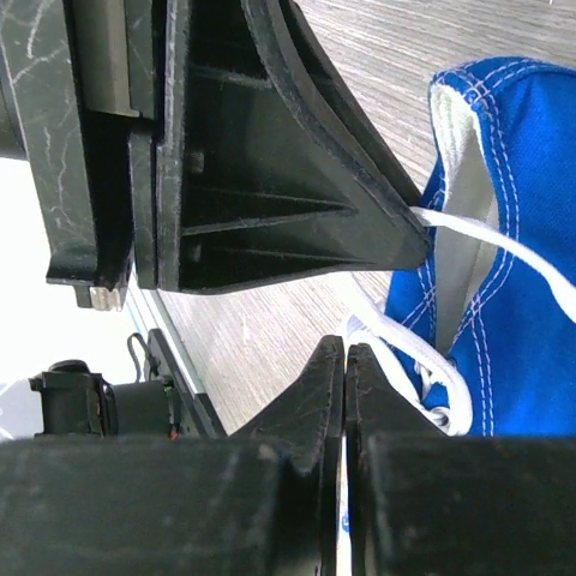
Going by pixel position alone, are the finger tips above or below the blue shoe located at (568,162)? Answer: The finger tips appear below the blue shoe located at (568,162) in the photo.
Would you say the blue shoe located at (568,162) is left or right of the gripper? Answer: For the blue shoe located at (568,162), it's right.
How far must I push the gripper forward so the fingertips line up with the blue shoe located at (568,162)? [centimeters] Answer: 3.3 cm forward.
